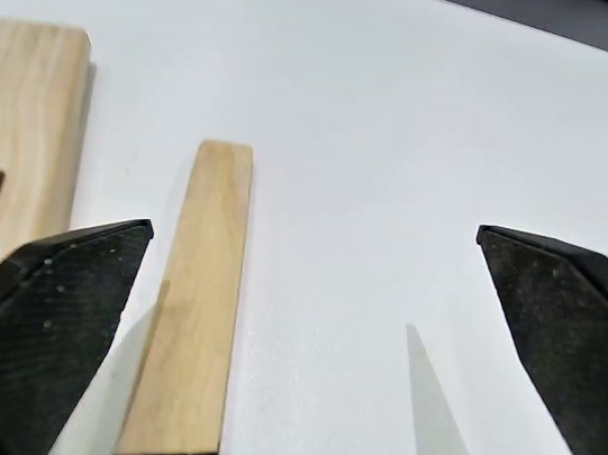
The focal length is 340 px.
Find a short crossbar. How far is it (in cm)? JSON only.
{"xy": [196, 287], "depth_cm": 11.7}
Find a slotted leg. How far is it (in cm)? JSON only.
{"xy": [23, 130], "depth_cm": 12.8}
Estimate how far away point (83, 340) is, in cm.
7.3
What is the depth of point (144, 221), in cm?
9.4
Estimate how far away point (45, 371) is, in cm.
6.2
